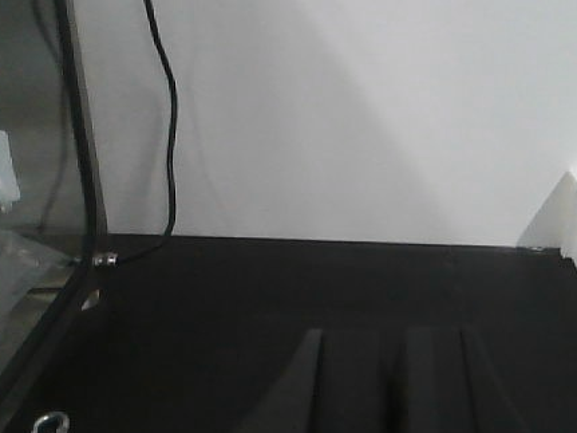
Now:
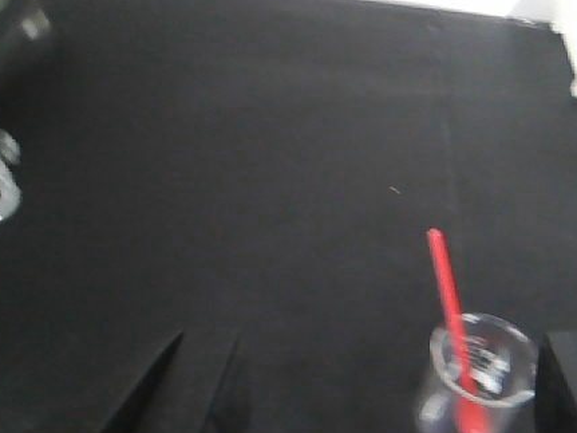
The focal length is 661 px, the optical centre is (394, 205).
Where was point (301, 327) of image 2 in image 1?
out of view
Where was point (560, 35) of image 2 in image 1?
[570, 260]
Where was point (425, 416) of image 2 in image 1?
out of view
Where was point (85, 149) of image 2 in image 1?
[129, 417]
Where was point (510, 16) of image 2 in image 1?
[519, 245]
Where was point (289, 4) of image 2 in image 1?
[317, 254]
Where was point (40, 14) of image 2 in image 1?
[96, 290]
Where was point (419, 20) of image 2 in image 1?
[437, 257]
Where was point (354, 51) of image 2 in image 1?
[378, 293]
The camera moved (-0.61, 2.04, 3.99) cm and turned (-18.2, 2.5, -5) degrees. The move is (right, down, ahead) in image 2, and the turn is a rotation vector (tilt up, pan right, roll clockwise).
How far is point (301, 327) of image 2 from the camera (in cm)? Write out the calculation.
Match in image 1: out of view, so can't triangulate
Estimated depth ~ 44.3 cm
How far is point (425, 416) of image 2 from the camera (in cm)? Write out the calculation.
Match in image 1: out of view, so can't triangulate
Estimated depth ~ 39.6 cm
